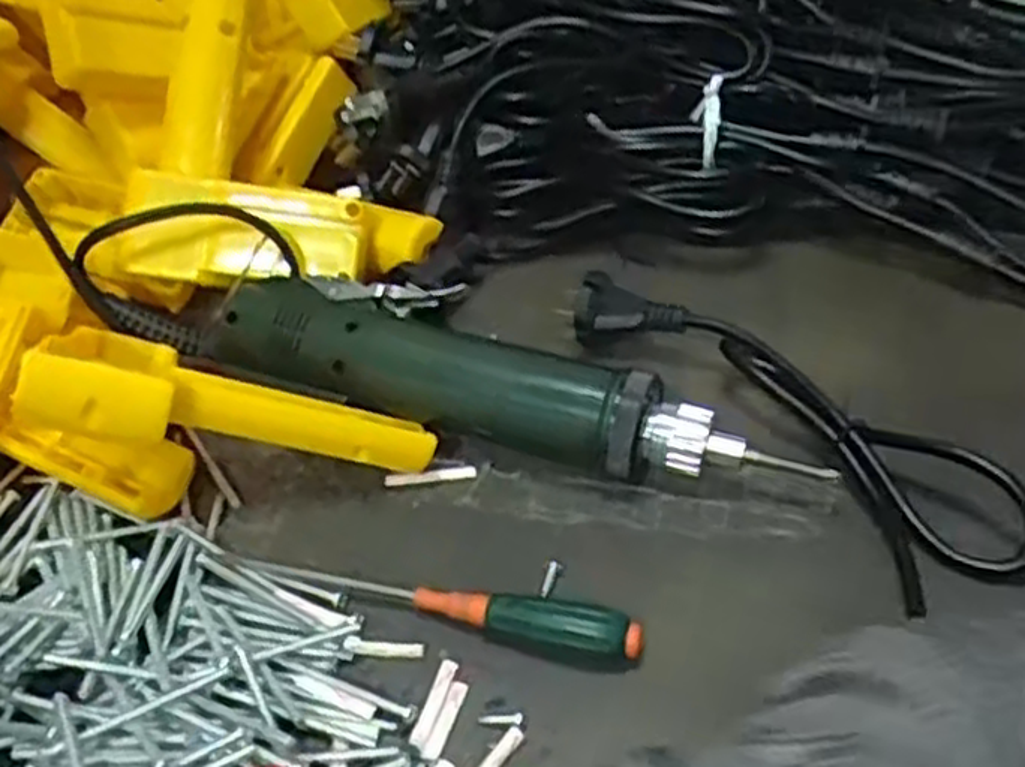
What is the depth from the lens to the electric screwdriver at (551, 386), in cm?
40.5
